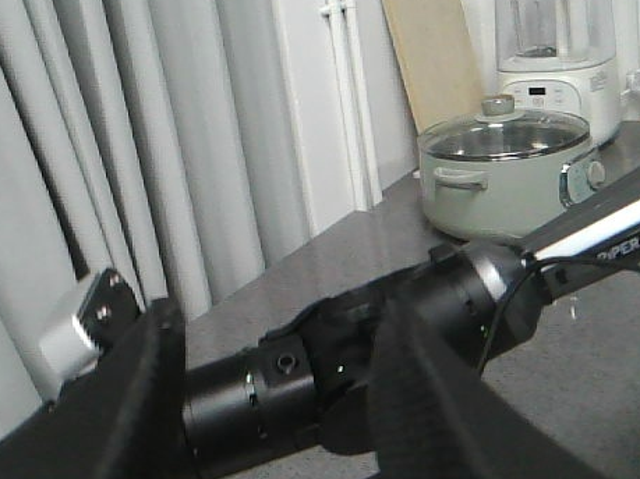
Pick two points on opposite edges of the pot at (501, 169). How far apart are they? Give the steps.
Actual span ~ 25.3 cm
Edge pixels: (424, 209), (588, 125)
Span in pixels = sqrt((588 - 424)**2 + (209 - 125)**2) = 184 px
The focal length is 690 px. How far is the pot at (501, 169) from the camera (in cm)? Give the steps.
Distance from the camera = focal length * actual span / span in pixels = 690 * 25.3 / 184 = 94.9 cm
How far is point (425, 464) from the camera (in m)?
0.085
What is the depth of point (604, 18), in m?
1.256
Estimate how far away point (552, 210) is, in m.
0.910
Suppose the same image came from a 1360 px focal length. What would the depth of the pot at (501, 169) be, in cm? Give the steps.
Distance from the camera = focal length * actual span / span in pixels = 1360 * 25.3 / 184 = 187.0 cm
